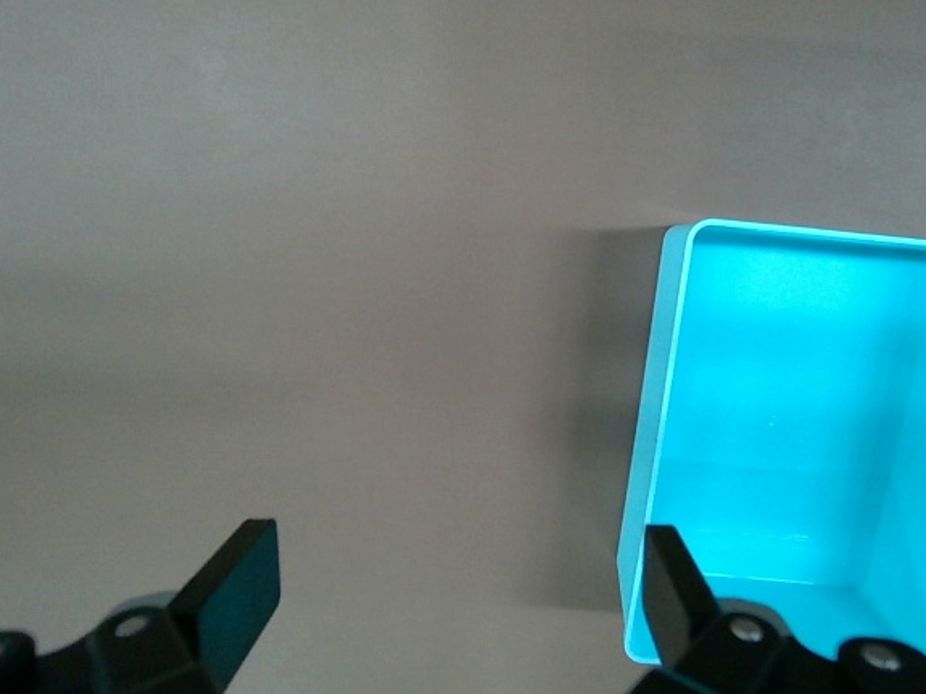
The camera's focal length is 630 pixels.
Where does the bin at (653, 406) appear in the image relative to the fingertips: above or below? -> above
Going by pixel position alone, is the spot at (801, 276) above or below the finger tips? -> above
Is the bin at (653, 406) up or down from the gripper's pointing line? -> down
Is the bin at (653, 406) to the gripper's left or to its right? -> right
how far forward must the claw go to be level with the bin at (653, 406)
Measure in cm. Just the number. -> 28.5
